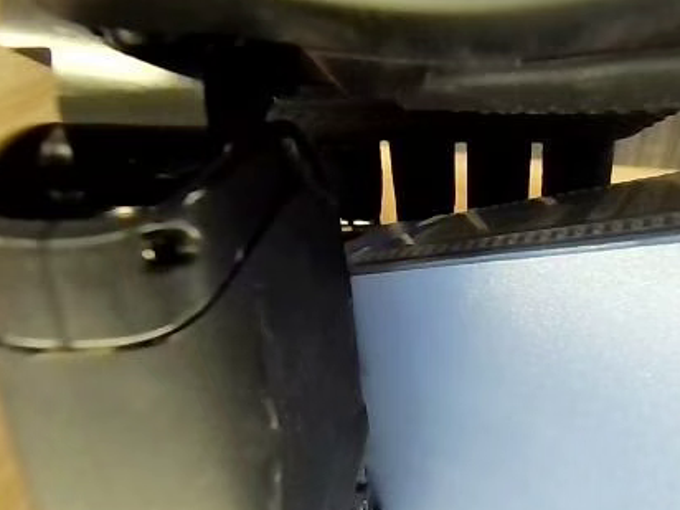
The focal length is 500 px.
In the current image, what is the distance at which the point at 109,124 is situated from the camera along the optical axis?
0.197 feet

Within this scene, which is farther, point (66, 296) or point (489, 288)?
point (489, 288)

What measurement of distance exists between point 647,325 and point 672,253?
0.012m

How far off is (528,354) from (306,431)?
0.117ft

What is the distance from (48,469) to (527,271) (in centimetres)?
6.4

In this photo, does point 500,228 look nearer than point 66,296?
No

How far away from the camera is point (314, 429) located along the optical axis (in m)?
0.069

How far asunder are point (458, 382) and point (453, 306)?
14 mm

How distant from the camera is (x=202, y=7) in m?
0.051

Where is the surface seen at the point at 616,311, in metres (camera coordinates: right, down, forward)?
(0.040, 0.008, 0.067)

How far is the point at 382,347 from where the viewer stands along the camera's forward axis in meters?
0.083

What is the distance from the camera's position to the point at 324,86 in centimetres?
6.8

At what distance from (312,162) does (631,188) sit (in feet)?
0.162

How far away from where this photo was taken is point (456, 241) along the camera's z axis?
0.077m

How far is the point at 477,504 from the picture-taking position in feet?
0.288

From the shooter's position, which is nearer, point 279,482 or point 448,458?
point 279,482

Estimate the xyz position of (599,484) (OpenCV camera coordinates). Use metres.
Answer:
(0.044, 0.039, 0.078)

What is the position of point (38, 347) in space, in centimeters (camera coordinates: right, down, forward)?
(-2.9, 0.9, 5.4)

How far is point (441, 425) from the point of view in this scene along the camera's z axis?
0.279ft

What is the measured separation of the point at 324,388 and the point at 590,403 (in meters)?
0.042

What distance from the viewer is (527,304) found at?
7.2 centimetres
